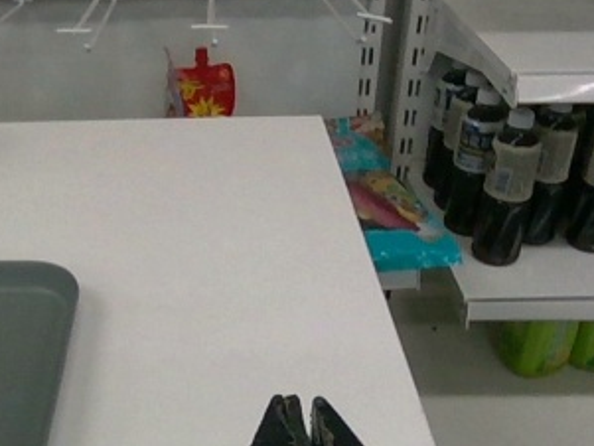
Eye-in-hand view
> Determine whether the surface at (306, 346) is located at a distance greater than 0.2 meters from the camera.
yes
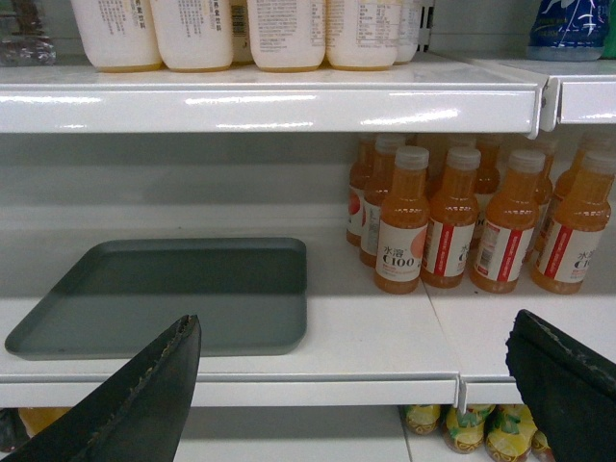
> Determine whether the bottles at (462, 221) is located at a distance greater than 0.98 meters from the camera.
no
